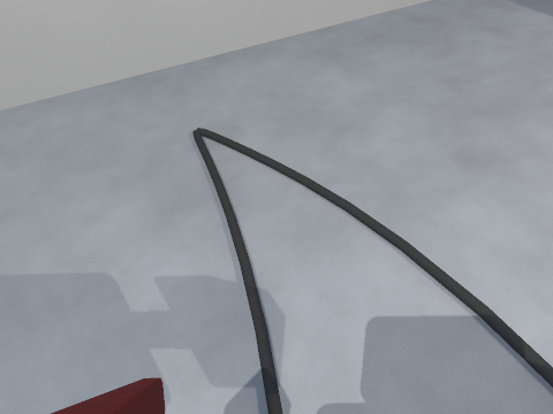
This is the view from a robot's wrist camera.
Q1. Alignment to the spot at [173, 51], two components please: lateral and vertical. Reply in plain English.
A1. The in-plane displacement between the gripper axis and the spot at [173, 51] amounts to 0.163 meters to the left and 0.166 meters up.

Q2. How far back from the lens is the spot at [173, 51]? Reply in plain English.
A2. The spot at [173, 51] lies at roughly 0.450 meters from the camera.

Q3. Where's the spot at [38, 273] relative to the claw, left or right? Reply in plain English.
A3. From the hand's current position, the spot at [38, 273] is to the left.

